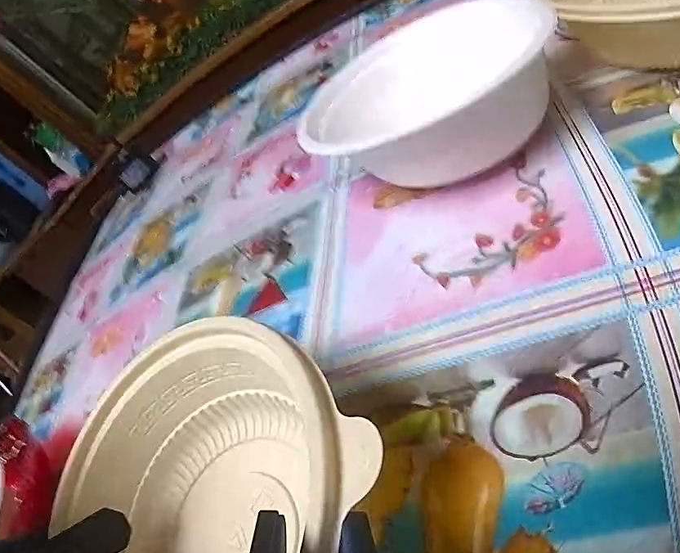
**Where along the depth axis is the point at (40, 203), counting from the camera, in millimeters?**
Around 1635 mm

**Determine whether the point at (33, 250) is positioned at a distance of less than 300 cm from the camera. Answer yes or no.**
Yes

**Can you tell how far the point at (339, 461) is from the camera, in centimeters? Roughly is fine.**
Around 12 cm

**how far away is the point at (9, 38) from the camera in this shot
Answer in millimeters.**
Around 1251 mm

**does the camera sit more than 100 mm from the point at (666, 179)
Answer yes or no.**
Yes

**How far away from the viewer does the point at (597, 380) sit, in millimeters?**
Around 145 mm

